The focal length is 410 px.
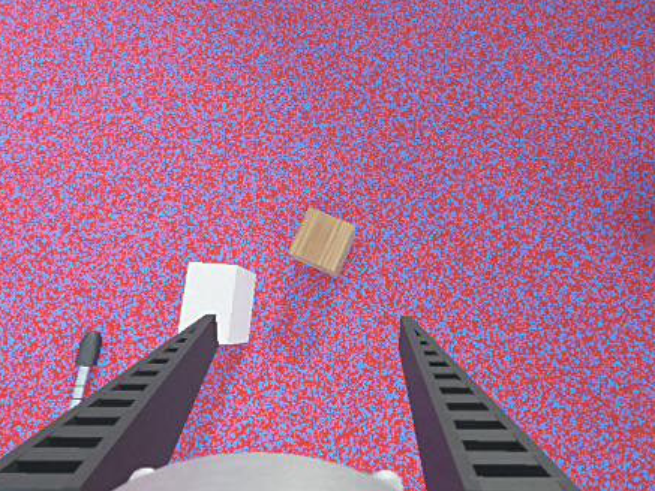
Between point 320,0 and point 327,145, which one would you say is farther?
point 320,0

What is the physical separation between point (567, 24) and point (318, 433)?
0.342 metres

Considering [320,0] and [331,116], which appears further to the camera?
[320,0]

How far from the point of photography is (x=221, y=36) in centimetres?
32.2

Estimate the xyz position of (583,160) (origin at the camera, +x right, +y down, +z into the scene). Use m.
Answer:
(0.179, -0.059, 0.279)

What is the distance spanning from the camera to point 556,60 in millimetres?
295

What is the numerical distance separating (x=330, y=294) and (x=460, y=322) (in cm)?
8.7

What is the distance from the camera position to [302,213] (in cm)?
28.9

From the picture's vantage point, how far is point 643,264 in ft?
0.860

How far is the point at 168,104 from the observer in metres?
0.314

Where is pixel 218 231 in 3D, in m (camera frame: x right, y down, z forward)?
(-0.076, -0.010, 0.291)

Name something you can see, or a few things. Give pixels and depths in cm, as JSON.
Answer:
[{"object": "plug", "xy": [86, 363], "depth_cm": 27.0}, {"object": "block", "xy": [323, 241], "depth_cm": 25.2}]

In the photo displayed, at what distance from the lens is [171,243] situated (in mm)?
293

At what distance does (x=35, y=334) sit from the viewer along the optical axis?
0.946ft

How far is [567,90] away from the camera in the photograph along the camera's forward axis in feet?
0.950

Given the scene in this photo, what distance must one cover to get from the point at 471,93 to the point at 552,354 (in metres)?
0.188

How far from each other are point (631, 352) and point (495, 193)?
0.129 meters
